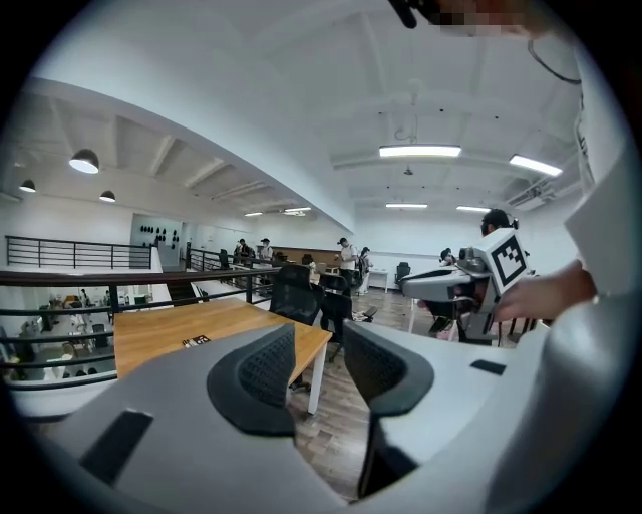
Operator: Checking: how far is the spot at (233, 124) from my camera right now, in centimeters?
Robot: about 111.6cm
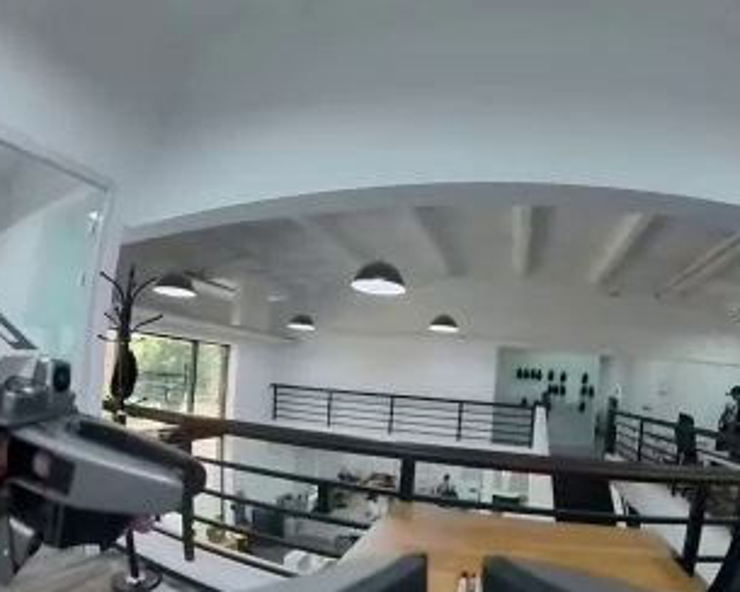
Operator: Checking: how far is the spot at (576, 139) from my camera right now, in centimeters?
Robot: about 146.6cm
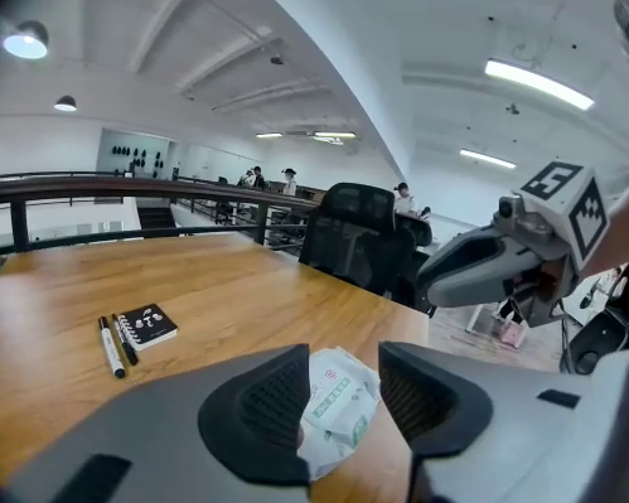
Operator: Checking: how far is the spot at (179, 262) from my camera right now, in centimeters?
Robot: about 56.2cm
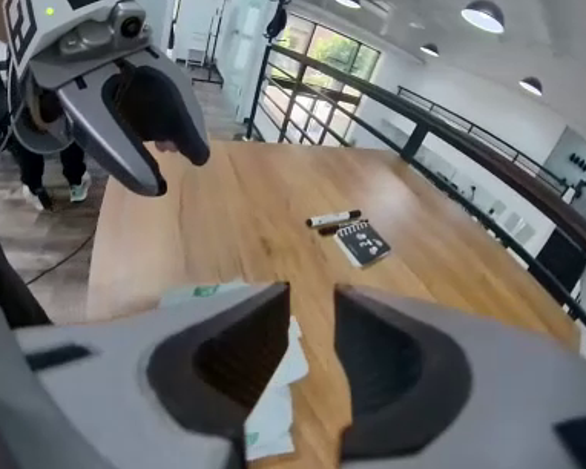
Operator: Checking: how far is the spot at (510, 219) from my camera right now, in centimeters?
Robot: about 413.7cm
